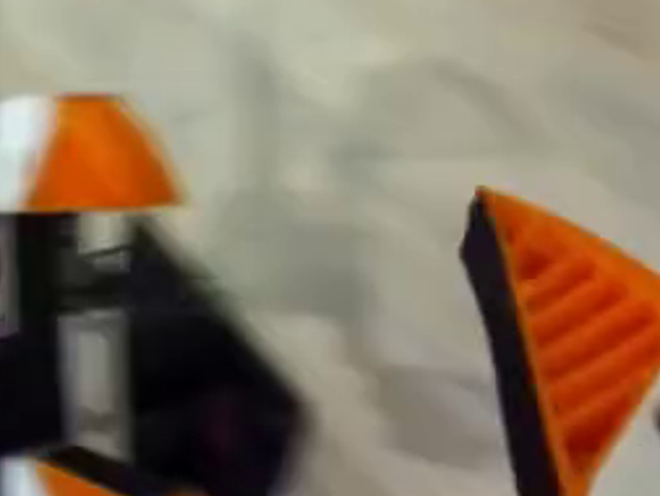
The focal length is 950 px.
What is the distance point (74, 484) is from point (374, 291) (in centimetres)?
18.7

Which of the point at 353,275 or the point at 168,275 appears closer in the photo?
the point at 353,275

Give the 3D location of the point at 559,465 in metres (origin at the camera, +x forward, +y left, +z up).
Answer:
(0.128, -0.029, -0.027)

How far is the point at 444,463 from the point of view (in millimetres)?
454

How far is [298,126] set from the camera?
493 millimetres

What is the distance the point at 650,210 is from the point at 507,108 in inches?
2.80

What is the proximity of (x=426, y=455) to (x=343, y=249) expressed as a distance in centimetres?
10.5

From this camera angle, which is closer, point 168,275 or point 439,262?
point 439,262

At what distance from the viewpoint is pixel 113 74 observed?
63.1 cm

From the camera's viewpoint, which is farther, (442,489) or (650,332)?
(442,489)

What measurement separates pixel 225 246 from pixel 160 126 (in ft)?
0.318

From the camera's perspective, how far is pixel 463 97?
40.9cm

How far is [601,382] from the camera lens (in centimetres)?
14.1

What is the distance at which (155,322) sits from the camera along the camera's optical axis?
1.818ft

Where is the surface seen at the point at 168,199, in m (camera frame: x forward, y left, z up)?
(0.304, 0.052, 0.016)

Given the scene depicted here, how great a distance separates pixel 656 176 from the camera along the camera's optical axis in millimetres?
350

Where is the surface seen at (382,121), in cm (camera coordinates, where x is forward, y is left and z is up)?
(44.7, -2.4, 5.9)

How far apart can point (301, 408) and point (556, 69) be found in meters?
0.242

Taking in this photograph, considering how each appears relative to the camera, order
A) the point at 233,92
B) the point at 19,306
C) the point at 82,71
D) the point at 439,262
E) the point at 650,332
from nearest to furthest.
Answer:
the point at 650,332 < the point at 19,306 < the point at 439,262 < the point at 233,92 < the point at 82,71

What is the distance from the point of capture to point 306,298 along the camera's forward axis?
1.680 ft

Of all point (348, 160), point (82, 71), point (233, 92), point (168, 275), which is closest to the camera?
point (348, 160)

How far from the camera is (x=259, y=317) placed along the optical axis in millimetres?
545

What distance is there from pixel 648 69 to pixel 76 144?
7.83 inches
